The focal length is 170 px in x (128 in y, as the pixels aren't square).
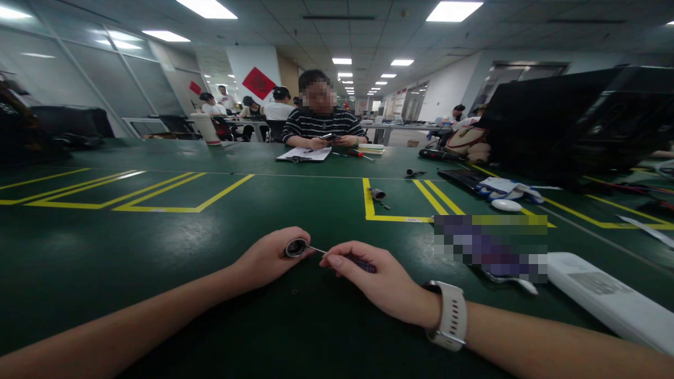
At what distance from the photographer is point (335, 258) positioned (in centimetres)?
19.8

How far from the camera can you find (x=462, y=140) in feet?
2.727

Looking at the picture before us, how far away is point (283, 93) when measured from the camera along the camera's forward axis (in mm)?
2227

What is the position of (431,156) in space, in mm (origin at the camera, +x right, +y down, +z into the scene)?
(464, -217, 822)

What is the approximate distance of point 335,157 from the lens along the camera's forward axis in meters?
0.817

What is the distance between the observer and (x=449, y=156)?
783 mm

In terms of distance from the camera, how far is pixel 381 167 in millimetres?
698

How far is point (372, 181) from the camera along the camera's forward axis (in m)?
0.598

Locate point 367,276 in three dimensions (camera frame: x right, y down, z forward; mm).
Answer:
(32, 119, 175)

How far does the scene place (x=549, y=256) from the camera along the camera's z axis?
0.242 m

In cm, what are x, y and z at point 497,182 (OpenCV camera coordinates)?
(47.4, -2.8, 48.5)

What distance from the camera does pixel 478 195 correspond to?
1.553 ft

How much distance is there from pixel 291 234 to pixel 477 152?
0.910 m
